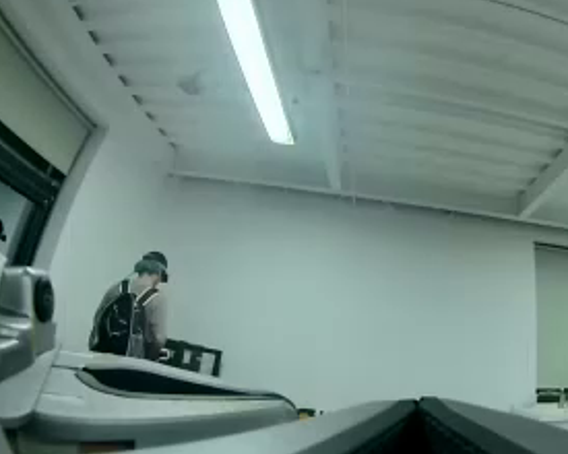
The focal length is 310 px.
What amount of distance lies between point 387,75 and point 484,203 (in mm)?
1696

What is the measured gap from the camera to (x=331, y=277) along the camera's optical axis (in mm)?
2933

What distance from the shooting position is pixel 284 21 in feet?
5.882

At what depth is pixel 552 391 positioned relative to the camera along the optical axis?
2.020 meters

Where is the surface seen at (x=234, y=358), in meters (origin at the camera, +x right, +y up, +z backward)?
(-0.504, -1.175, -2.886)

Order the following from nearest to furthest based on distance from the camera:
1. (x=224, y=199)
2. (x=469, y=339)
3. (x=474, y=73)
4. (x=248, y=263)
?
(x=474, y=73)
(x=469, y=339)
(x=248, y=263)
(x=224, y=199)

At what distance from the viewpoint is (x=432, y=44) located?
153.2 centimetres

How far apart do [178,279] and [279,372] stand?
4.553 ft

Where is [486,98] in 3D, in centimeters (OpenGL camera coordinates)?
(121.7, 87.8, -163.5)

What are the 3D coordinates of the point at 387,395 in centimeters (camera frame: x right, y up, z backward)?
(79.5, -146.9, -239.0)

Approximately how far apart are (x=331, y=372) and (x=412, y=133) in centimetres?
215.7

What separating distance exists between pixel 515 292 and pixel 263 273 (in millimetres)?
2499

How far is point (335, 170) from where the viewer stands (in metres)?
2.770

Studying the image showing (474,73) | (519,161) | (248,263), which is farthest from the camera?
(248,263)

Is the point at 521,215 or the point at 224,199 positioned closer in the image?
the point at 521,215

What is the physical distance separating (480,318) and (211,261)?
2.698m

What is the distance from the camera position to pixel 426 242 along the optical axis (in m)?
2.826

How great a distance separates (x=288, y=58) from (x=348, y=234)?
5.540ft

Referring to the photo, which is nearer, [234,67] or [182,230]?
[234,67]

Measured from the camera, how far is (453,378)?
227.3cm

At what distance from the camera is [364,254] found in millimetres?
2936

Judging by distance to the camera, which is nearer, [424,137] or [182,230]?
[424,137]

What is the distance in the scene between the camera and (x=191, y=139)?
339.5 cm
